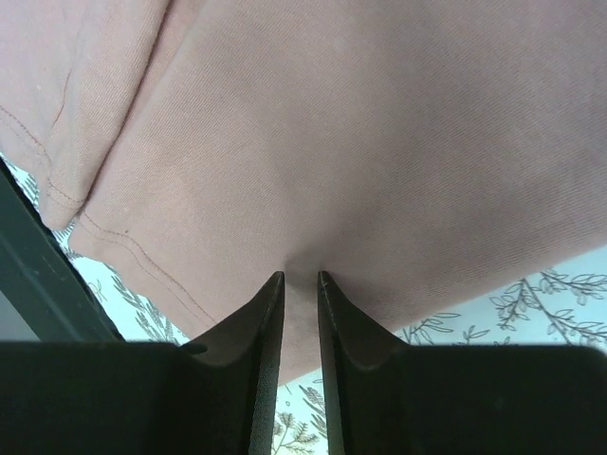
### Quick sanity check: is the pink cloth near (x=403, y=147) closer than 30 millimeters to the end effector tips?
No

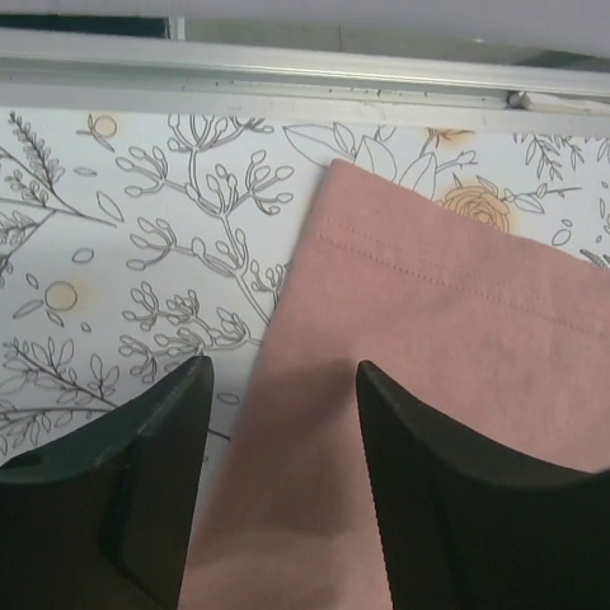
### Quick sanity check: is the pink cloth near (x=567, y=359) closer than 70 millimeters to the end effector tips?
No

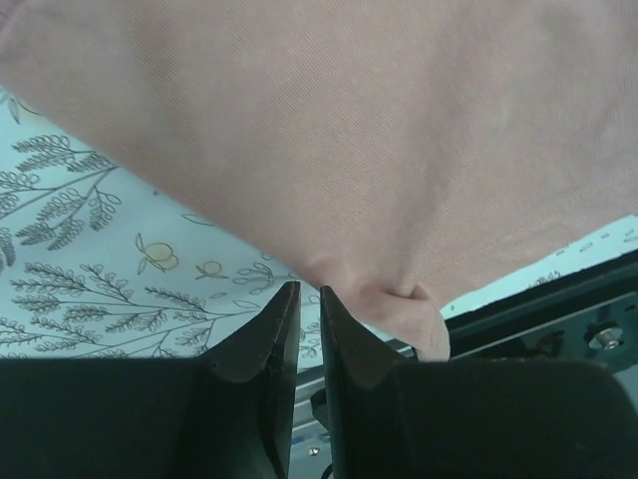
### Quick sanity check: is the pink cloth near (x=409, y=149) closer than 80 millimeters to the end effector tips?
Yes

